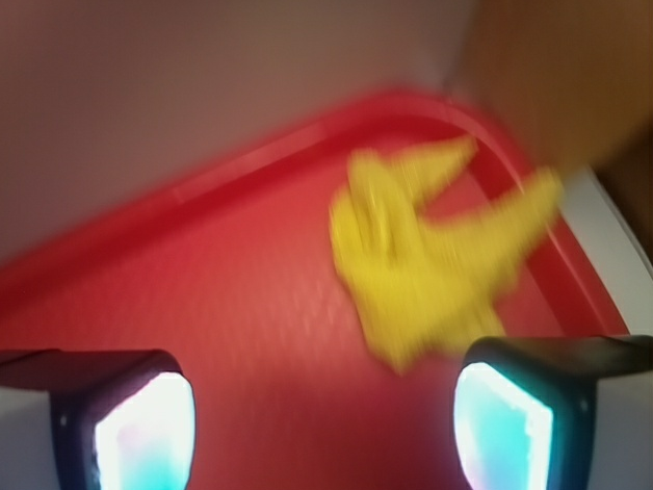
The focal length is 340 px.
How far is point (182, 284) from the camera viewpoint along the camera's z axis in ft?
0.516

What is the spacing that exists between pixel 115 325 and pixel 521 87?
210mm

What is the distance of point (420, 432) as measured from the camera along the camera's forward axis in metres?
0.138

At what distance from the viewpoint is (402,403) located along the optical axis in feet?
0.464

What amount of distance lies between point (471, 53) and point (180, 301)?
0.591 feet

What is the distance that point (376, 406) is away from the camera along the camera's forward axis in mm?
142

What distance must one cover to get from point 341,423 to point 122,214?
0.453 ft

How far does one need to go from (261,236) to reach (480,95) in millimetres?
127

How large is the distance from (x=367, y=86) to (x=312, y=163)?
46 millimetres

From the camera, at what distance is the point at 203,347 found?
0.150 m

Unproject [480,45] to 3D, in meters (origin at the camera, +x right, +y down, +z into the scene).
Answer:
(0.070, -0.091, 0.153)

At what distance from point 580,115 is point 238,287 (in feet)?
0.507

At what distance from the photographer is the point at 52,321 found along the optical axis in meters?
0.155

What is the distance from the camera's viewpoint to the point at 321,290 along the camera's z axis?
0.155 m

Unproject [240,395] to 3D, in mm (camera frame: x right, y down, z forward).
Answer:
(-37, 65, 144)

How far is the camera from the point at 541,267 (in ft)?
0.486

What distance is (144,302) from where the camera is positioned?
15.6cm

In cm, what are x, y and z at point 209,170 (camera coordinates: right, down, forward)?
(-5.5, -3.6, 16.0)
